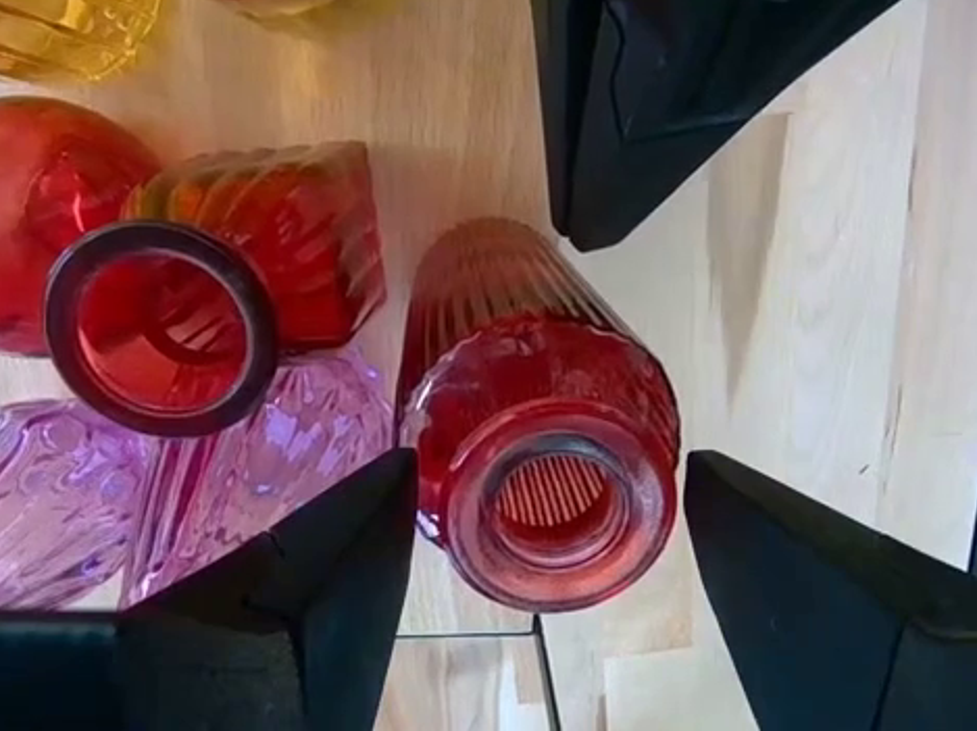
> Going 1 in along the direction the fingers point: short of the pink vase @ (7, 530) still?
yes
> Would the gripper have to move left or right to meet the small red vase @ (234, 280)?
I'd say left.
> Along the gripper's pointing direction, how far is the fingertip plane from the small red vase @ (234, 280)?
Roughly 17 mm ahead of the tips.
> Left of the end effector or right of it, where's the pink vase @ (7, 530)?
Left, that's it.
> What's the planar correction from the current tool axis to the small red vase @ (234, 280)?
Shift 56 mm to the left and 29 mm up.
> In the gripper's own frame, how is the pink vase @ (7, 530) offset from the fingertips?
The TCP reaches the pink vase @ (7, 530) after a tool-frame translation of 142 mm to the left, 48 mm down and 55 mm forward.
